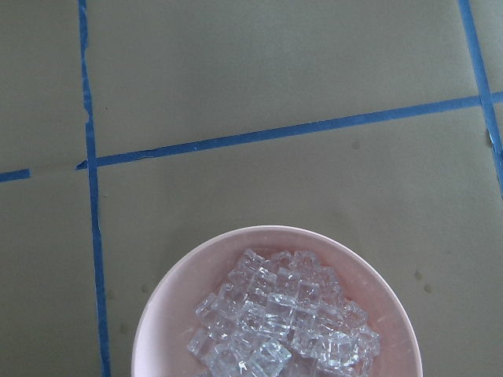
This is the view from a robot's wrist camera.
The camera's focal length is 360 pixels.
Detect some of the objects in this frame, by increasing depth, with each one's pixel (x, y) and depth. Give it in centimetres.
1. clear plastic cube: [271, 357]; 29.6 cm
2. clear plastic cube: [335, 350]; 29.8 cm
3. pink bowl: [168, 321]; 29.9 cm
4. clear plastic cube: [304, 341]; 30.1 cm
5. clear plastic cube: [302, 317]; 30.3 cm
6. clear plastic cube: [244, 342]; 30.4 cm
7. clear plastic cube: [279, 308]; 30.5 cm
8. clear plastic cube: [328, 320]; 30.5 cm
9. clear plastic cube: [354, 316]; 30.8 cm
10. clear plastic cube: [251, 316]; 30.8 cm
11. clear plastic cube: [308, 293]; 30.9 cm
12. clear plastic cube: [287, 283]; 30.9 cm
13. clear plastic cube: [306, 262]; 31.2 cm
14. clear plastic cube: [257, 295]; 31.4 cm
15. clear plastic cube: [263, 280]; 31.5 cm
16. clear plastic cube: [237, 294]; 31.8 cm
17. clear plastic cube: [251, 259]; 31.8 cm
18. clear plastic cube: [283, 259]; 31.8 cm
19. clear plastic cube: [200, 345]; 31.9 cm

